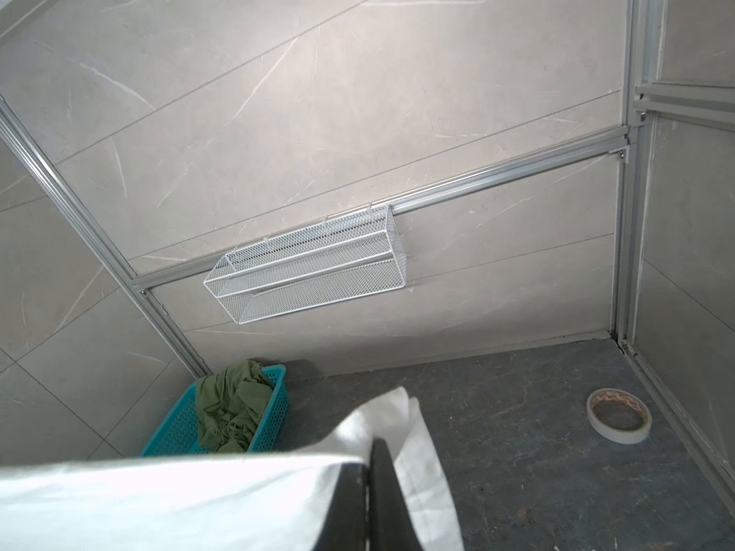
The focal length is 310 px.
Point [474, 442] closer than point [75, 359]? Yes.
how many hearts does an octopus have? An octopus has three hearts.
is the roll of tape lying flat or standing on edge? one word Flat
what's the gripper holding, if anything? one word Fabric
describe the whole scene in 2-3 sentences A dark grey surface is enclosed by light grey stone-look panels with metal framing, and a white wire mesh basket hangs on the back rail. A teal plastic basket with green fabric in it sits at the left, and a roll of tape lies at the right. In the foreground, the dark gripper has hold of some white fabric.
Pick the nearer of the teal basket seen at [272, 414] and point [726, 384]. Point [726, 384].
